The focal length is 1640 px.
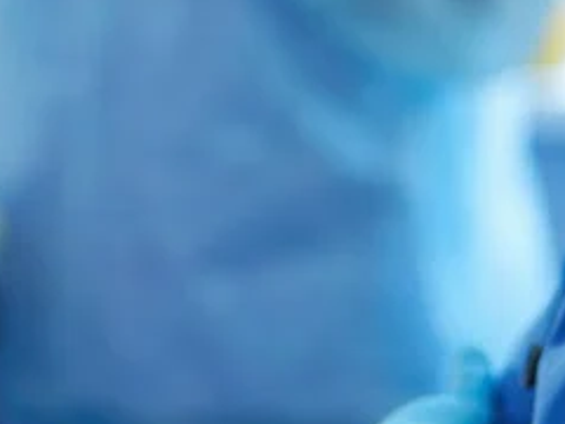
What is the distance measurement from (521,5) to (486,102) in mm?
173

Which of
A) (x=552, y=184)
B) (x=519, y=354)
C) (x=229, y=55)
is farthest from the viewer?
(x=552, y=184)

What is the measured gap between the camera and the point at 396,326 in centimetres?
172

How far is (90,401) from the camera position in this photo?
1722mm

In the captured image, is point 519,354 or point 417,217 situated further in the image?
point 417,217

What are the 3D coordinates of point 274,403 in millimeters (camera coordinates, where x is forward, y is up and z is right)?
(1703, -197, -9)

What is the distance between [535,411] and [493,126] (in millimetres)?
918

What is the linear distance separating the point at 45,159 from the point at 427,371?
1.50ft

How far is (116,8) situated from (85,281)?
0.28 m

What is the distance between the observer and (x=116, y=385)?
1.71 meters

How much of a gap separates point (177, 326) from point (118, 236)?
11 centimetres

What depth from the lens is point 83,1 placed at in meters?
1.68

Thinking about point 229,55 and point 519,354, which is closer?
point 519,354

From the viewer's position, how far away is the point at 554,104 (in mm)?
2894

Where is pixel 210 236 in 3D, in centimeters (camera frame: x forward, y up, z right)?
(168, -3, -7)

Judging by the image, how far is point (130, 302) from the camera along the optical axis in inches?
66.8

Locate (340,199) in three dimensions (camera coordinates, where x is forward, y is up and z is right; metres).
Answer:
(1.69, 0.01, 0.06)

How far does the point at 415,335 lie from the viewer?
1730mm

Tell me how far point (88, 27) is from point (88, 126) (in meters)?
0.10

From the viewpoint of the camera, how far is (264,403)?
67.1 inches

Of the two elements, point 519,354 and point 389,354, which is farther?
point 389,354

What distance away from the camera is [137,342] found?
1.70m

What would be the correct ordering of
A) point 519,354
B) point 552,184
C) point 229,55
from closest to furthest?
1. point 519,354
2. point 229,55
3. point 552,184
